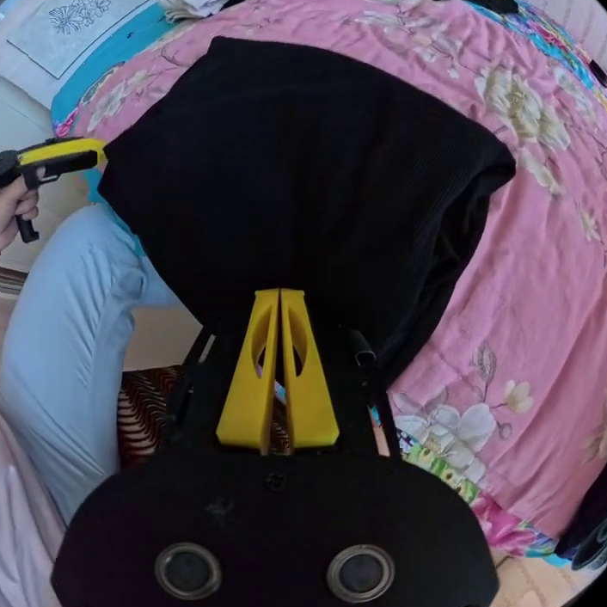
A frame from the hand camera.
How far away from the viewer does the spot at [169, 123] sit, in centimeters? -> Looks like 21.1 cm.
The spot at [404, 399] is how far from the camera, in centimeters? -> The camera is 17.8 cm from the spot at [404, 399].
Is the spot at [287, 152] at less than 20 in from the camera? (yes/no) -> yes
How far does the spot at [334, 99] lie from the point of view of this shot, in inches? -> Around 7.0 in.
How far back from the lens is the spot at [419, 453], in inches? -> It's 7.3 in away.
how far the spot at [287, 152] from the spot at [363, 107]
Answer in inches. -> Roughly 3.3 in in a straight line.
